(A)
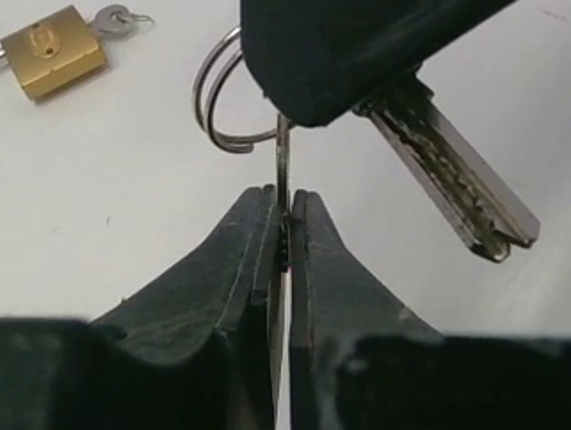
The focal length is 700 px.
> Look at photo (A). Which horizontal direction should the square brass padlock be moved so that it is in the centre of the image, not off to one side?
Right.
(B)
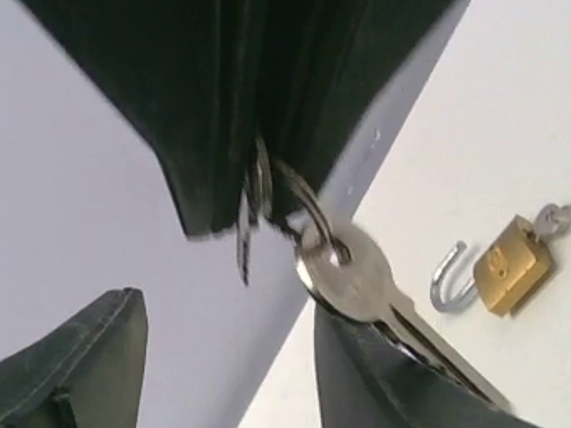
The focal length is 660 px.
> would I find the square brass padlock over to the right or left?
Right.
